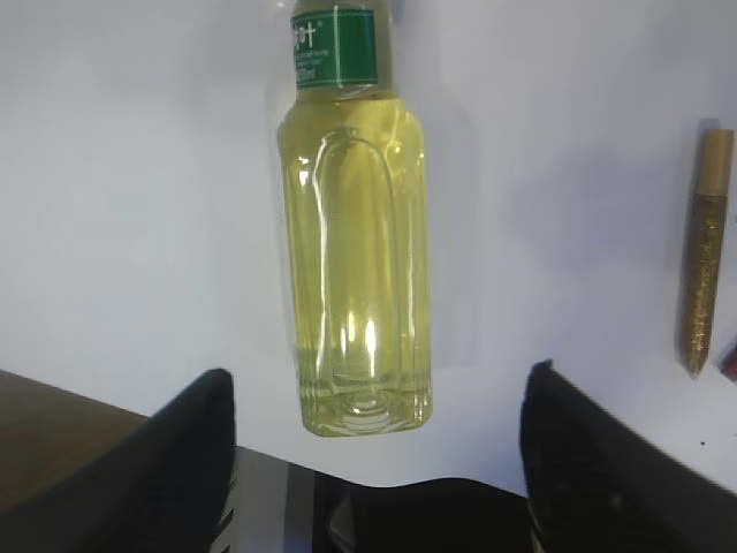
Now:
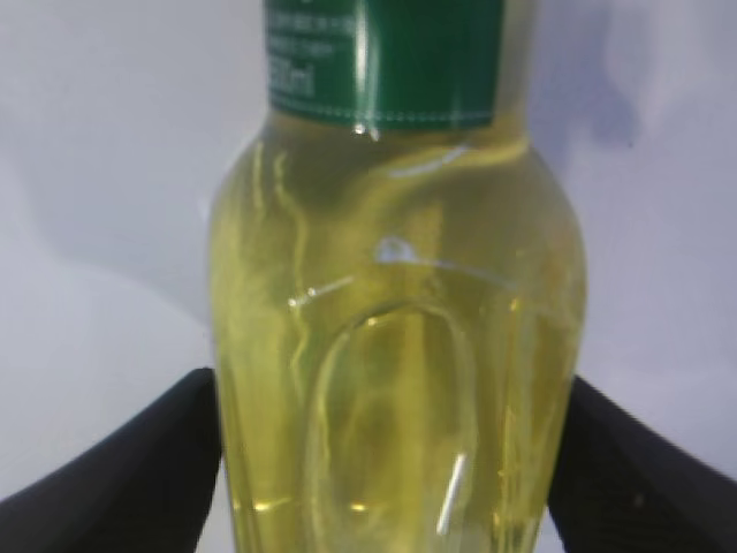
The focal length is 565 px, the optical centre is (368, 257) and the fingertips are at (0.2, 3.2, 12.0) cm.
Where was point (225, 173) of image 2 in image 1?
[280, 121]
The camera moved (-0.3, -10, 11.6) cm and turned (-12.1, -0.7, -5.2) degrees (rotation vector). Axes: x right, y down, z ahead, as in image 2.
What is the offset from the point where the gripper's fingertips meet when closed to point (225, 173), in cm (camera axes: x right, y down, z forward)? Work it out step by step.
In image 1: (280, 121)
Lens distortion: small
With the camera's turn undone = (280, 121) rotated by (12.1, 0.7, 5.2) degrees = (300, -22)
Disparity in y = -22 - 173 = -195 px
Pixels from centre = -22 - 257 = -279 px
Depth = (focal length * move down - pixels from centre * move ahead) / disparity = (565 * (-10) - (-279) * 11.6) / (-195) = (-5650 - (-3236.4)) / (-195) = -2413.6 / (-195) = 12.4 cm
Right of the camera = (x - centre x) * depth / focal length = (225 - 368) * 12.4 / 565 = -3.1 cm
Down from the camera = (y - centre y) * depth / focal length = (173 - 257) * 12.4 / 565 = -1.8 cm
Offset = (right, down, depth) - fingertips = (-3.1, -1.8, 12.4) - (0.2, 3.2, 12.0) = (-3.3, -5.0, 0.4) cm
Between the fingers? no
